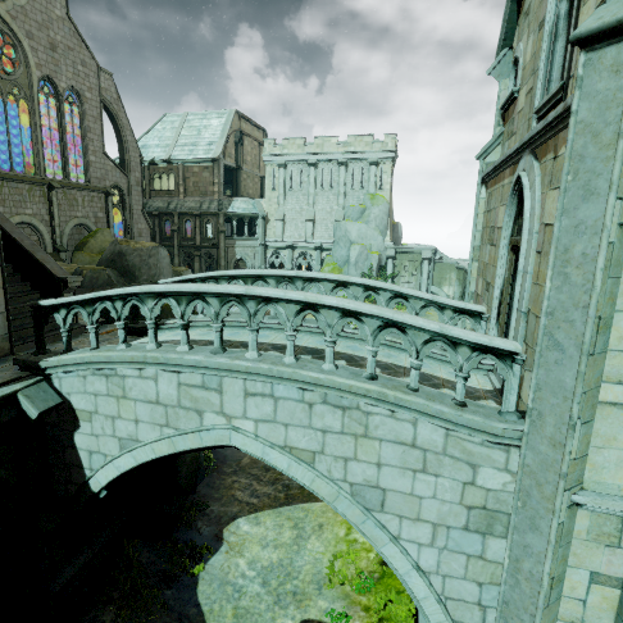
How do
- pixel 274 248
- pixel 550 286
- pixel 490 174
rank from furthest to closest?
pixel 274 248, pixel 490 174, pixel 550 286

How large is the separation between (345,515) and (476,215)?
30.1ft

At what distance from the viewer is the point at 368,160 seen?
1643 inches

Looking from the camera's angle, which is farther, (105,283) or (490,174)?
(105,283)

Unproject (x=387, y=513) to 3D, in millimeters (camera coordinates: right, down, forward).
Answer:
(1228, 3311, 6786)

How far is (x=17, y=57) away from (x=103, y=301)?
92.4ft

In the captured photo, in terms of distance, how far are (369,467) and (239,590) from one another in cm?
658

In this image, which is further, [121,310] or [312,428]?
[121,310]

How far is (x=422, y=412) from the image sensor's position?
6219mm

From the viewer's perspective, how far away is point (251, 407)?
23.0ft

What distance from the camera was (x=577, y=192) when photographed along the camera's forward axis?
497cm

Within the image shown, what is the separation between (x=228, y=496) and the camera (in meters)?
13.9

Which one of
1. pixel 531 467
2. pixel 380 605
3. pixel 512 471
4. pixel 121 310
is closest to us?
pixel 531 467

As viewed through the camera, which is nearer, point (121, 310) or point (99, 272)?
point (121, 310)

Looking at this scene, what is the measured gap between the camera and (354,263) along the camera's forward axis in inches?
1617

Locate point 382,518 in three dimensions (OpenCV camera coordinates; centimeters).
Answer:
(115, 341, 681)

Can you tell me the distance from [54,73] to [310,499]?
32.7 m

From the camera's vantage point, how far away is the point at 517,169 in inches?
322

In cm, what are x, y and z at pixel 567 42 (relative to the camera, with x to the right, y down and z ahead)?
(404, -427, 685)

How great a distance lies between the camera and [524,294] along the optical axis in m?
6.88

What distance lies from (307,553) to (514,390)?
8.40 meters

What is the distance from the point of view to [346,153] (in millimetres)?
42349

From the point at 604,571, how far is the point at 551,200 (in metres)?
5.19
